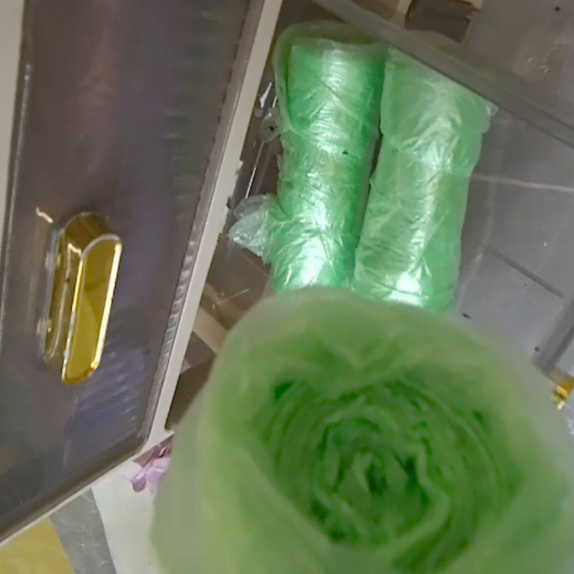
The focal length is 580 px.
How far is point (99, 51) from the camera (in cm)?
12.8
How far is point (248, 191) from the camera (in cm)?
23.8
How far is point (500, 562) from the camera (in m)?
0.080
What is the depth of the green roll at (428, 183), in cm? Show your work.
Actual size ~ 3.3 cm
Opposite edges: (374, 172), (468, 192)
Size in pixels = sqrt((468 - 374)**2 + (192 - 172)**2) = 96 px
Distance from the camera = focal length * actual size / size in pixels = 580 * 3.3 / 96 = 19.9 cm
